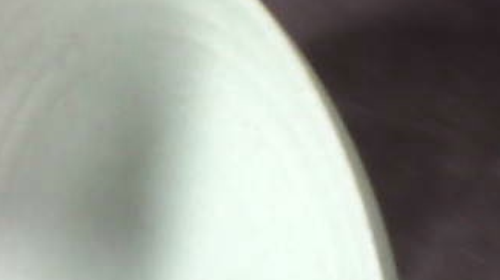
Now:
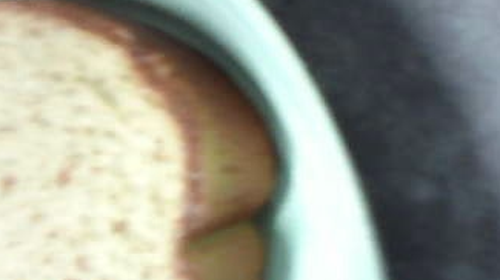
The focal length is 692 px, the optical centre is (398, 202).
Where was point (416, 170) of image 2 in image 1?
out of view
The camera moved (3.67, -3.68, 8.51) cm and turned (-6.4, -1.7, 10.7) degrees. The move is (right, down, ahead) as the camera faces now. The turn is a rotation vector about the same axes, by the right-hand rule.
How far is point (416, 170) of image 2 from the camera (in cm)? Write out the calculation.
Match in image 1: out of view, so can't triangulate
Depth: about 13.0 cm
